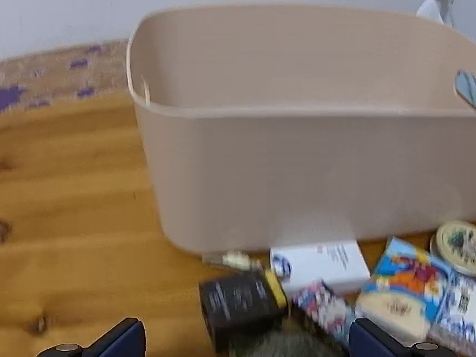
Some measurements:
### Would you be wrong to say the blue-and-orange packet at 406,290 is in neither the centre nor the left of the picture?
No.

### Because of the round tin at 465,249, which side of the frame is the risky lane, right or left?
Right.

